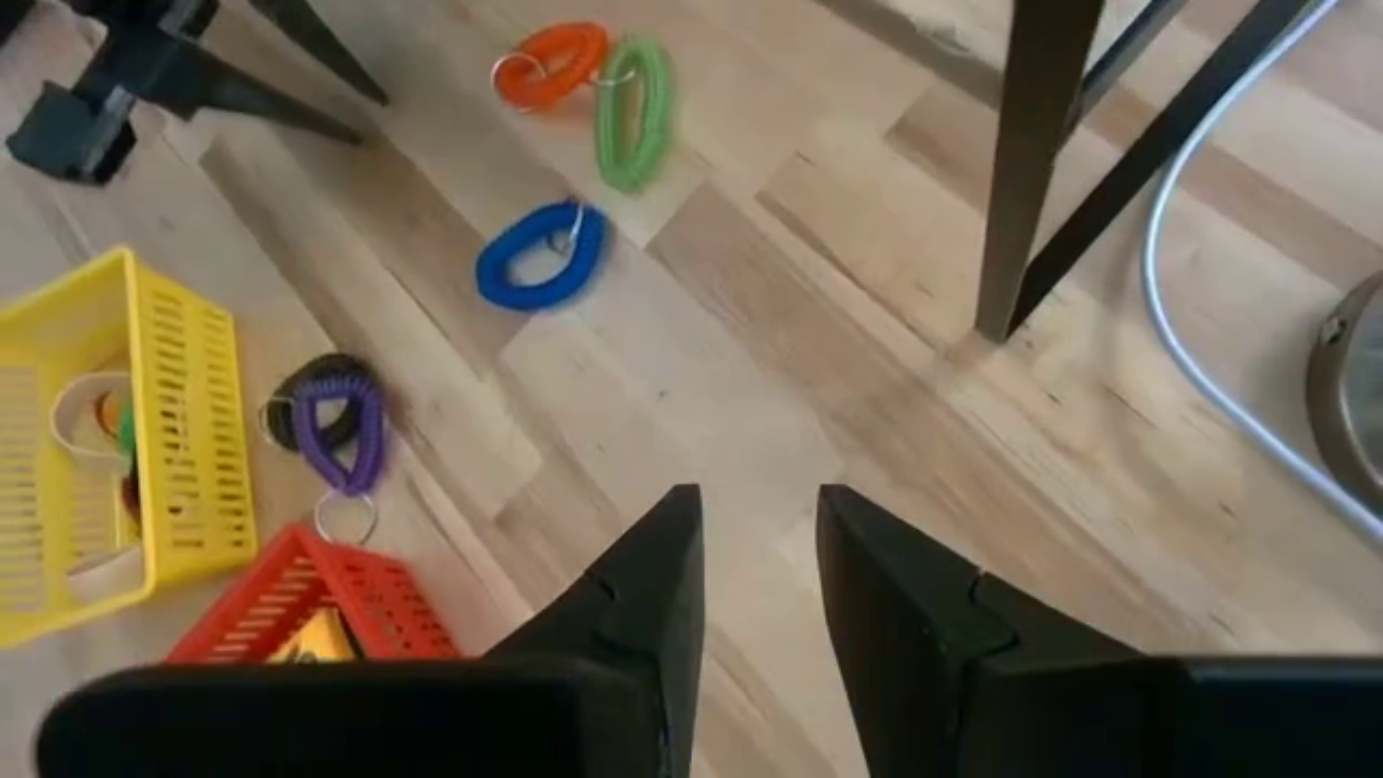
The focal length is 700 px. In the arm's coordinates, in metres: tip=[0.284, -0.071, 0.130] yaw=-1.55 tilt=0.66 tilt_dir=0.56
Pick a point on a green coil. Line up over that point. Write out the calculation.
Green coil: at (632, 161)
Going straight down, the gripper lands at: (893, 520)
Error right in the picture ≈ -0.098 m
Error up in the picture ≈ 0.146 m
Picture right, in the arm's axes = (cos(yaw), sin(yaw)) = (cos(-1.55), sin(-1.55)) = (0.021, -1.000)
Picture up, in the arm's axes = (-sin(yaw), cos(yaw)) = (1.000, 0.021)
Move = error right · picture right + error up · picture up = -0.098 · (0.021, -1.000) + 0.146 · (1.000, 0.021) = (0.144, 0.101) m
New position = tip + move = (0.284, -0.071) + (0.144, 0.101) = (0.428, 0.030) m
Distance to move = √(0.144² + 0.101²) = 0.176 m
Lined up before the move (within 0.02 m)? 0.176 ≥ 0.02, so no
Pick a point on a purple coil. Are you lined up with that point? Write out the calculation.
Purple coil: at (342, 387)
Going straight down, the gripper lands at: (893, 520)
Error right in the picture ≈ -0.227 m
Error up in the picture ≈ 0.056 m
Picture right, in the arm's axes = (cos(yaw), sin(yaw)) = (cos(-1.55), sin(-1.55)) = (0.021, -1.000)
Picture up, in the arm's axes = (-sin(yaw), cos(yaw)) = (1.000, 0.021)
Move = error right · picture right + error up · picture up = -0.227 · (0.021, -1.000) + 0.056 · (1.000, 0.021) = (0.051, 0.228) m
New position = tip + move = (0.284, -0.071) + (0.051, 0.228) = (0.335, 0.157) m
Distance to move = √(0.051² + 0.228²) = 0.234 m
Lined up (within 0.02 m)? 0.234 ≥ 0.02, so no
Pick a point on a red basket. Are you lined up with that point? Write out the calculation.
Red basket: at (310, 573)
Going straight down, the gripper lands at: (893, 520)
Error right in the picture ≈ -0.211 m
Error up in the picture ≈ -0.022 m
Picture right, in the arm's axes = (cos(yaw), sin(yaw)) = (cos(-1.55), sin(-1.55)) = (0.021, -1.000)
Picture up, in the arm's axes = (-sin(yaw), cos(yaw)) = (1.000, 0.021)
Move = error right · picture right + error up · picture up = -0.211 · (0.021, -1.000) + (-0.022) · (1.000, 0.021) = (-0.026, 0.211) m
New position = tip + move = (0.284, -0.071) + (-0.026, 0.211) = (0.258, 0.140) m
Distance to move = √((-0.026)² + 0.211²) = 0.213 m
Lined up (within 0.02 m)? 0.213 ≥ 0.02, so no
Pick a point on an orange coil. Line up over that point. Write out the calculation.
Orange coil: at (573, 42)
Going straight down, the gripper lands at: (893, 520)
Error right in the picture ≈ -0.123 m
Error up in the picture ≈ 0.203 m
Picture right, in the arm's axes = (cos(yaw), sin(yaw)) = (cos(-1.55), sin(-1.55)) = (0.021, -1.000)
Picture up, in the arm's axes = (-sin(yaw), cos(yaw)) = (1.000, 0.021)
Move = error right · picture right + error up · picture up = -0.123 · (0.021, -1.000) + 0.203 · (1.000, 0.021) = (0.200, 0.127) m
New position = tip + move = (0.284, -0.071) + (0.200, 0.127) = (0.484, 0.056) m
Distance to move = √(0.200² + 0.127²) = 0.237 m
Lined up before the move (within 0.02 m)? 0.237 ≥ 0.02, so no
